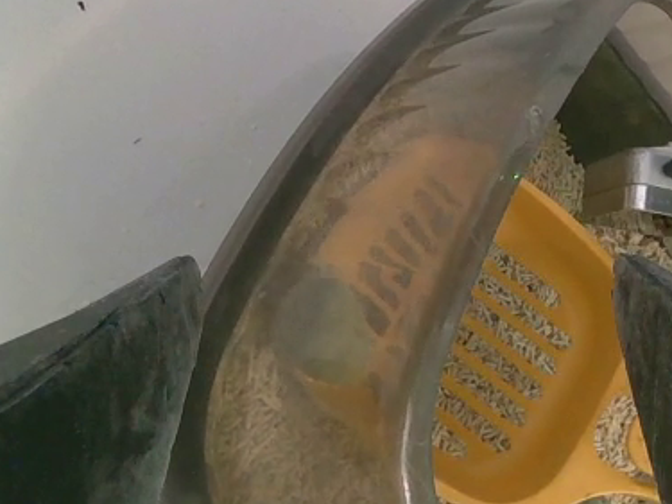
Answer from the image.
State whether the yellow slotted scoop at (527, 348) appears left or right of the gripper.
Right
how far to the litter box at (429, 60) from the fingertips
0.086 metres
distance camera the yellow slotted scoop at (527, 348)
0.250 metres
